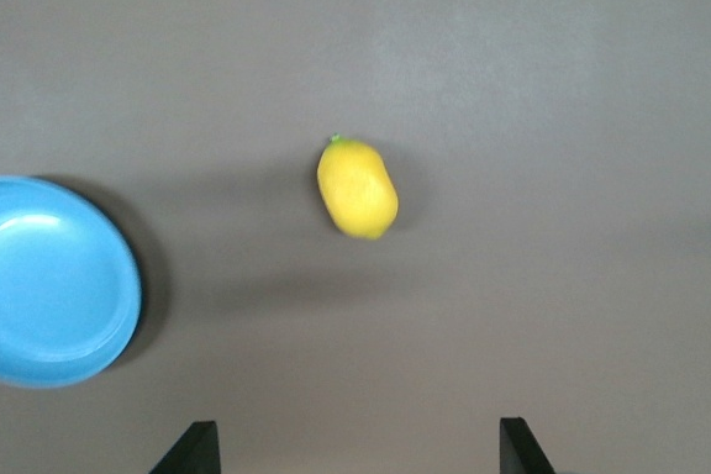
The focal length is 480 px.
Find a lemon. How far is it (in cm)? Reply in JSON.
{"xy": [354, 182], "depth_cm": 39.6}
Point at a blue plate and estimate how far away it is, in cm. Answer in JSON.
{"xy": [66, 274], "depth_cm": 44.5}
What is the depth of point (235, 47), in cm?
40.9
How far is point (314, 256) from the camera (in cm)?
45.7
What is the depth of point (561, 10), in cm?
40.8
